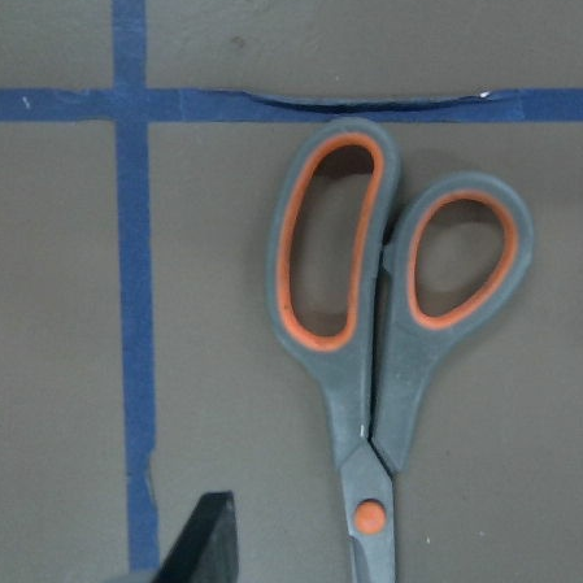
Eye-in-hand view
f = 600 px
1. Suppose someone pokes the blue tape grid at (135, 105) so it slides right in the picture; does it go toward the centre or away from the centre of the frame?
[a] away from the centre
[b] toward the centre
b
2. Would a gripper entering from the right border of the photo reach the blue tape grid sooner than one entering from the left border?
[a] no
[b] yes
a
